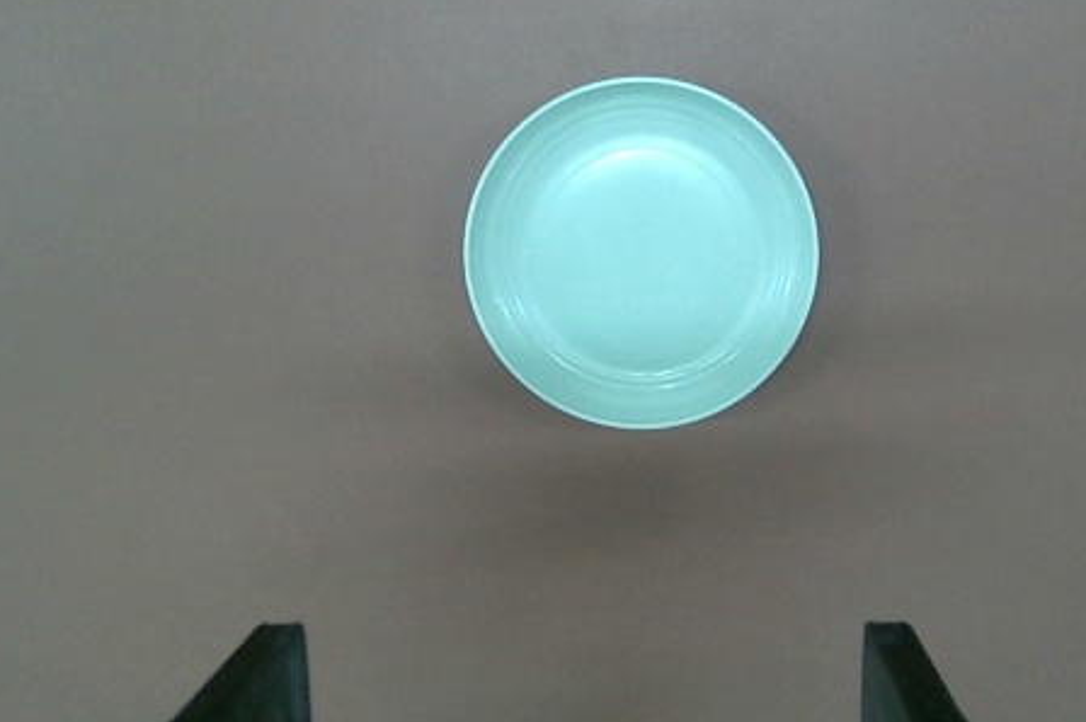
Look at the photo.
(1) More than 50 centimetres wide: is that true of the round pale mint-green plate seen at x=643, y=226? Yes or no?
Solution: No
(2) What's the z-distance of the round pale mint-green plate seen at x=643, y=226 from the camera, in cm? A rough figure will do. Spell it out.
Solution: Fifty-four centimetres
